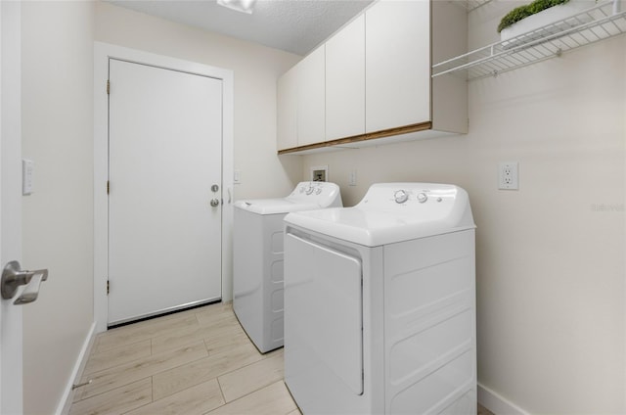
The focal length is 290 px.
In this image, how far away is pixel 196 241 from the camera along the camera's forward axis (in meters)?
2.41

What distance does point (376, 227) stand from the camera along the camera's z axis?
3.29 ft

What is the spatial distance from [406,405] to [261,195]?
2025mm

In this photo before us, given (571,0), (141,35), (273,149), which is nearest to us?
(571,0)

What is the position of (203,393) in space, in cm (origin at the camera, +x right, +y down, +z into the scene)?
(-56, 96, 149)

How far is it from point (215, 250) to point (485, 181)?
2.06 m

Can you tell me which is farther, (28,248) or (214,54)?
(214,54)

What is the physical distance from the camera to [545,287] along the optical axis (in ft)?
3.98

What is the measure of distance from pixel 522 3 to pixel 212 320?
8.55 feet

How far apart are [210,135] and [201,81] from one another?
1.43ft

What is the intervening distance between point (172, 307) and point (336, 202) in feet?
5.19

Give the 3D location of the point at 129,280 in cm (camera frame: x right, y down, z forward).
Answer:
(-138, 55, 217)

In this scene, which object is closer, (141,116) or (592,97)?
(592,97)

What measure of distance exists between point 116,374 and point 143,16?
2.41 metres

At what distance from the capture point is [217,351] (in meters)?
1.84

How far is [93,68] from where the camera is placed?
1.98 meters

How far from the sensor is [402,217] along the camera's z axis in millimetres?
1370

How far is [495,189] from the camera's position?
1349 millimetres

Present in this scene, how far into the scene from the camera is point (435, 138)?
5.24ft

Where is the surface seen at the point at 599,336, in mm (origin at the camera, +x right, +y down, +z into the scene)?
(1067, 480, 1078)

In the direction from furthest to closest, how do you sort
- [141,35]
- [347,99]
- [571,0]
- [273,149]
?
[273,149] → [141,35] → [347,99] → [571,0]

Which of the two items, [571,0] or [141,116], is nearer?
[571,0]

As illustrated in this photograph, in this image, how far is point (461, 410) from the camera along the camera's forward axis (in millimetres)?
1259
